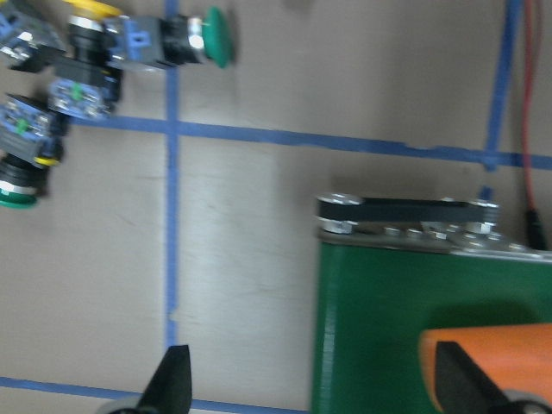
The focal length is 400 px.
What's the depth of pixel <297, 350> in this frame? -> 0.338 m.
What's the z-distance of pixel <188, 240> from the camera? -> 0.323 m.
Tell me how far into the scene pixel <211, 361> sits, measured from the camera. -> 0.345 m.
